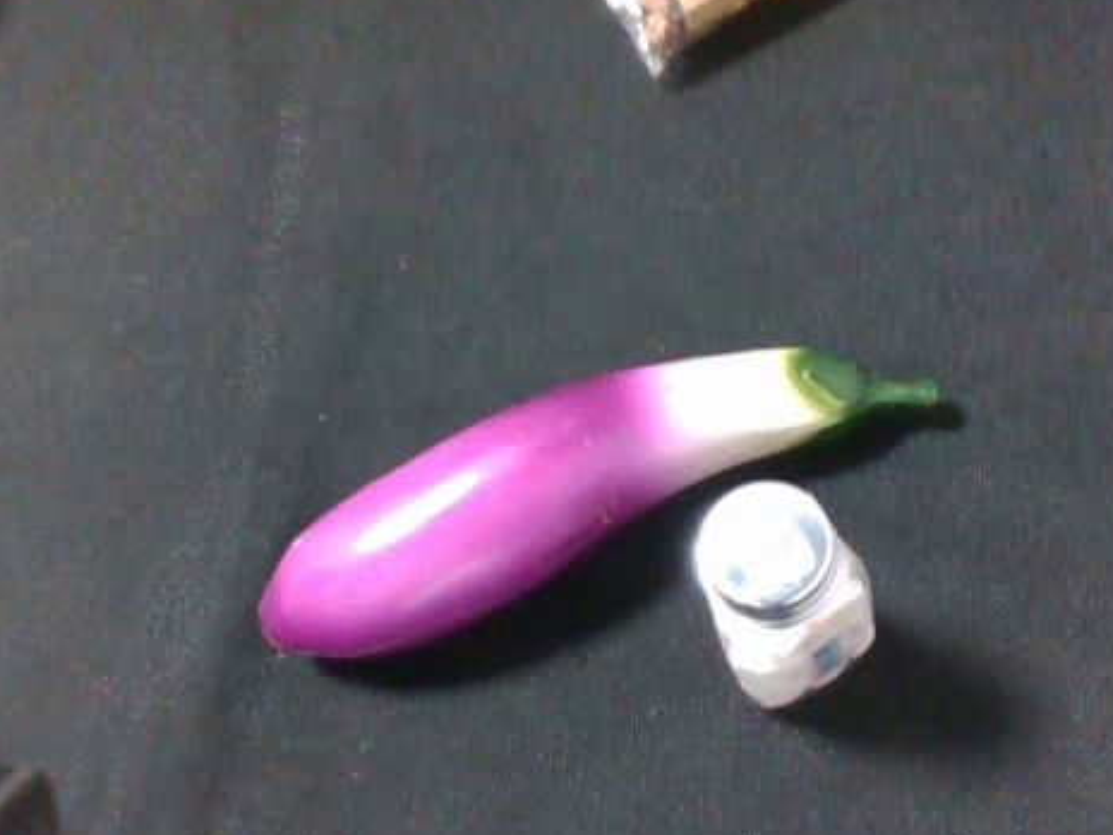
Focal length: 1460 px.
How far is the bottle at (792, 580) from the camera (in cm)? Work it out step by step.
True span ≈ 3.5 cm
Endpoints: (714, 620), (849, 552)
Span in pixels = √((849 - 714)² + (620 - 552)²) = 151 px
Distance = focal length · true span / span in pixels = 1460 · 3.5 / 151 = 33.8 cm
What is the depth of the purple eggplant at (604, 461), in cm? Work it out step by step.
True span ≈ 17.7 cm
Endpoints: (263, 625), (825, 355)
Span in pixels = √((825 - 263)² + (625 - 355)²) = 623 px
Distance = focal length · true span / span in pixels = 1460 · 17.7 / 623 = 41.5 cm
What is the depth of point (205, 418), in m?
0.477
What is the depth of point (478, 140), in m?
0.492
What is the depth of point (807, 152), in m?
0.462
